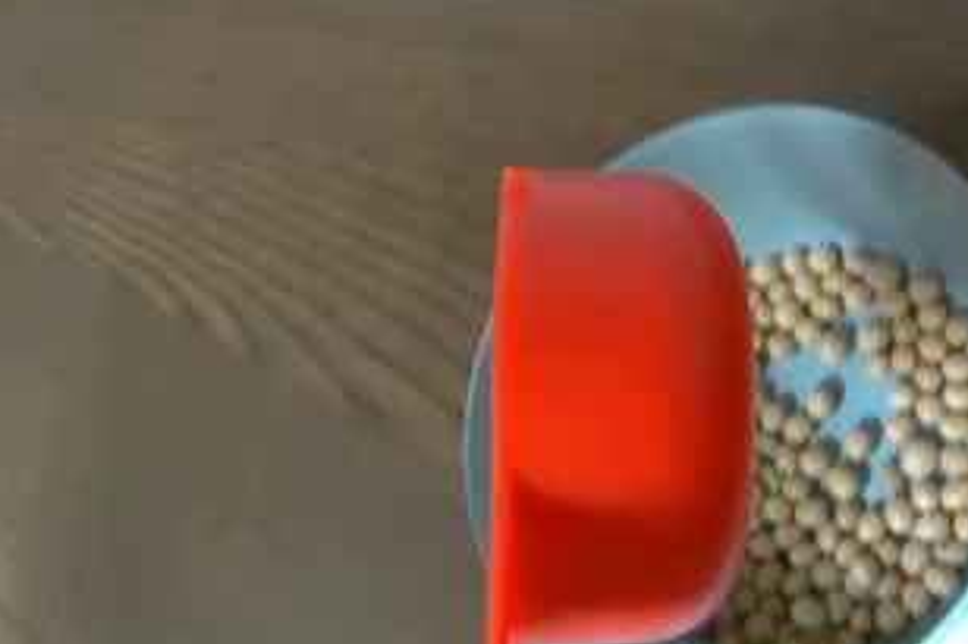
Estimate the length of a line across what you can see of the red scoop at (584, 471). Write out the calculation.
Real size ≈ 2.7 cm
Endpoints: (492, 470), (749, 475)
Size in pixels = √((749 - 492)² + (475 - 470)²) = 257 px
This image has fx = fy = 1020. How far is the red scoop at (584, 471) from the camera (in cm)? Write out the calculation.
Depth = focal length · real size / size in pixels = 1020 · 2.7 / 257 = 10.7 cm
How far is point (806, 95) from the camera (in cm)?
28.9
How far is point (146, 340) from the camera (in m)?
0.502
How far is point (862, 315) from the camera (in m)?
0.218
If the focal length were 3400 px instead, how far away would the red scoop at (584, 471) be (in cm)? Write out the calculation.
Depth = focal length · real size / size in pixels = 3400 · 2.7 / 257 = 35.7 cm
